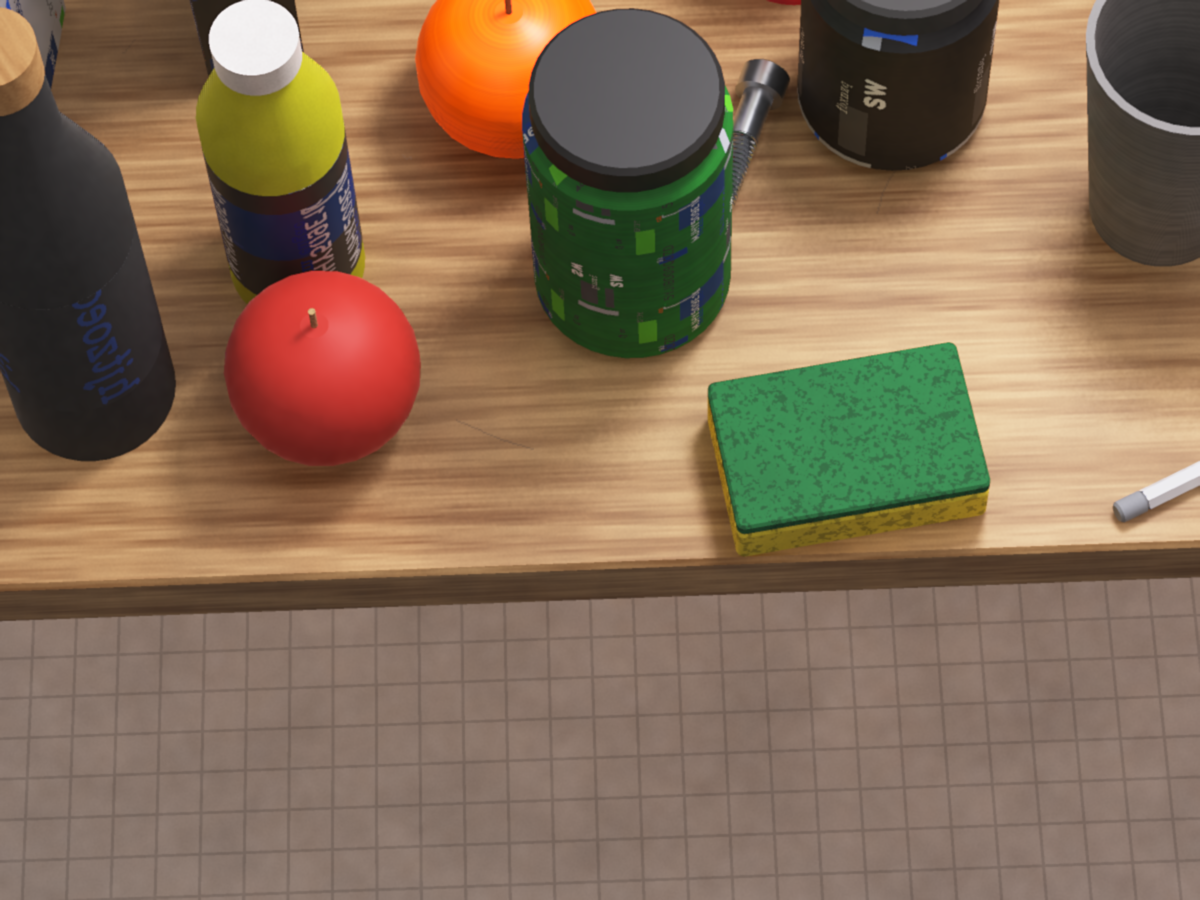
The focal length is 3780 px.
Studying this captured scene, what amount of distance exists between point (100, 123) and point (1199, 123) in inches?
16.28

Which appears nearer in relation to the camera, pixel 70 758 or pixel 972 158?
pixel 972 158

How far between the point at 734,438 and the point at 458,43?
178mm

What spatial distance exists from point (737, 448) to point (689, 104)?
13.3 centimetres

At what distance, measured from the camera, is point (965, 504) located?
1341 mm

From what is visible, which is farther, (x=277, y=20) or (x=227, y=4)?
(x=227, y=4)

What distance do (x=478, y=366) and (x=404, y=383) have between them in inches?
2.30

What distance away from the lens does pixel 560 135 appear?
1.274 meters

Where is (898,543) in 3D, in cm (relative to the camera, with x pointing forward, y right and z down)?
(135.0, 10.7, 3.3)

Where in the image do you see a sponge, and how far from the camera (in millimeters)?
[847,449], 1338 millimeters

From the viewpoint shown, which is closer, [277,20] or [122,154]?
[277,20]

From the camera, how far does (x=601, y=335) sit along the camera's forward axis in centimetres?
136.7

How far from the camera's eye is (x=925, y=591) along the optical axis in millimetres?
2035

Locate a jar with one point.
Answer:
(629, 182)

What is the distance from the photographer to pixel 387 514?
4.461ft

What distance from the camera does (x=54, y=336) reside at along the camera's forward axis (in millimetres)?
1286

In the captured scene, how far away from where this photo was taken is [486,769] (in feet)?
6.545

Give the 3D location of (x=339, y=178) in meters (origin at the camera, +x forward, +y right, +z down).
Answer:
(1.330, -0.092, -0.096)

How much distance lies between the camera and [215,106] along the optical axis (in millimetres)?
1292
